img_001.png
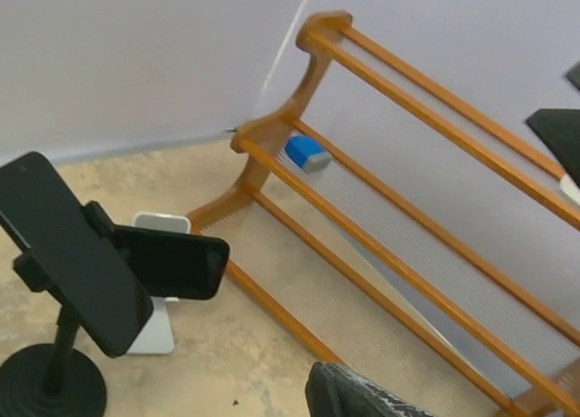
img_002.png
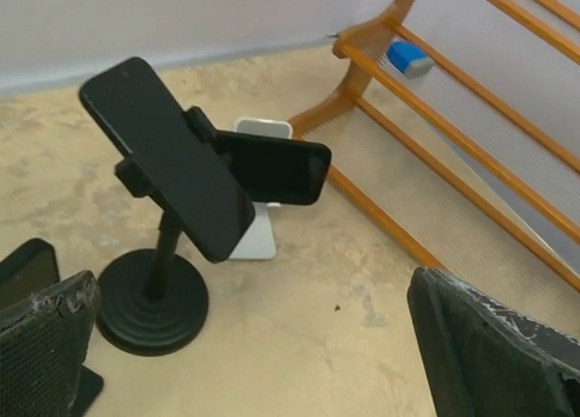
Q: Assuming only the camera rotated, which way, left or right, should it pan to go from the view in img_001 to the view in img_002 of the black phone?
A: left
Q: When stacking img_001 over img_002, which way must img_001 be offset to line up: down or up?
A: up
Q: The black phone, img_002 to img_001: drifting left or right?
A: left
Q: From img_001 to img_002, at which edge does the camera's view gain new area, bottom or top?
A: bottom
